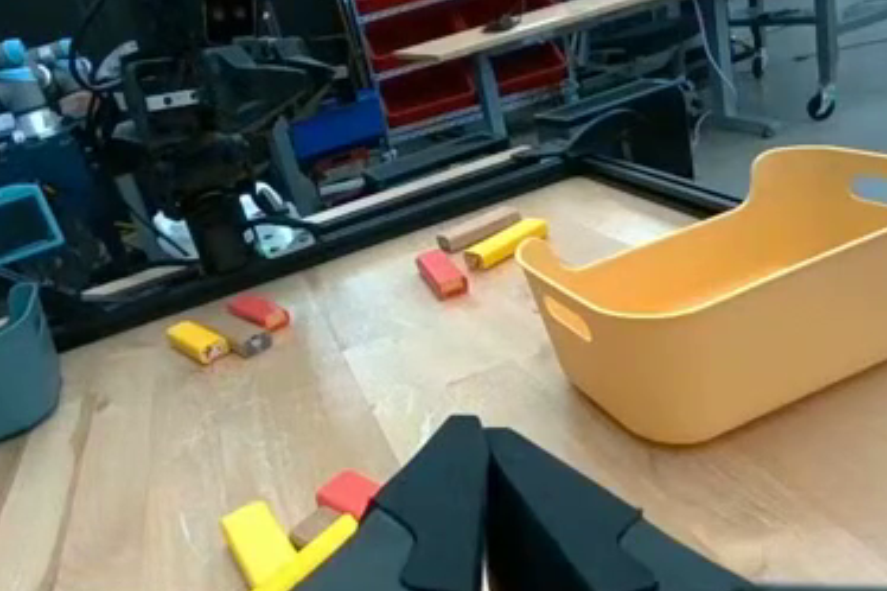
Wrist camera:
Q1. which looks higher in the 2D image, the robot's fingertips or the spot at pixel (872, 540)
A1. the robot's fingertips

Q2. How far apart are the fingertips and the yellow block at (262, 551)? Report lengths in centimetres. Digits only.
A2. 27.1

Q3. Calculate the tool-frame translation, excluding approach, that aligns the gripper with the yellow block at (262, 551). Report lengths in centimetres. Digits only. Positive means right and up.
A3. -7.9, -17.1

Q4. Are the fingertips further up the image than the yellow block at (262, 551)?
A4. yes

